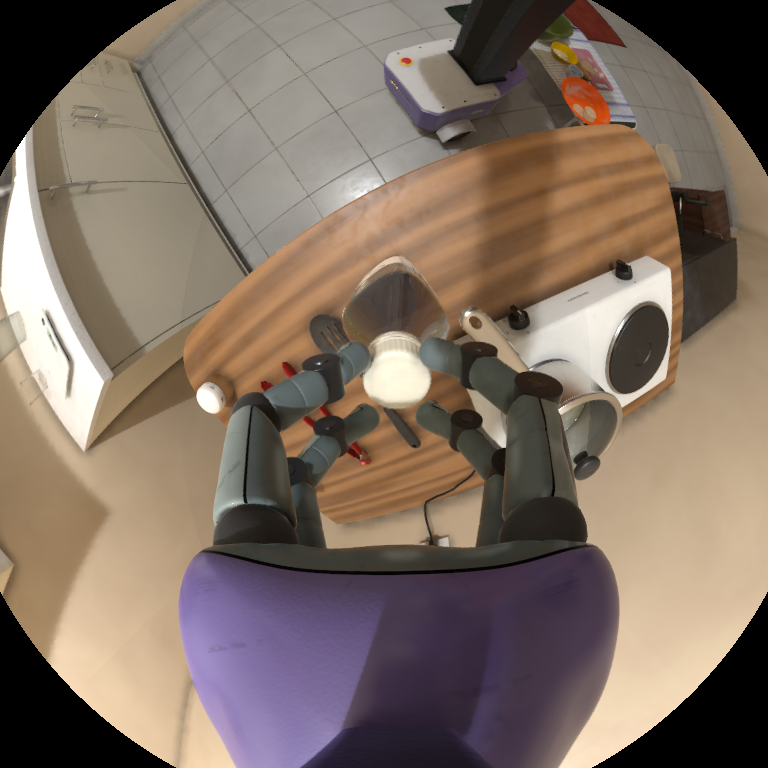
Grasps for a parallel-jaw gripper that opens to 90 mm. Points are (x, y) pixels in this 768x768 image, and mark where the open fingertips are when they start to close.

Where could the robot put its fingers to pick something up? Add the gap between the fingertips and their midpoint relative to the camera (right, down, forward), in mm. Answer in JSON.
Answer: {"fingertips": [[201, 378], [229, 406]], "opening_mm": 81, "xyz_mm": [-334, 18, 448]}

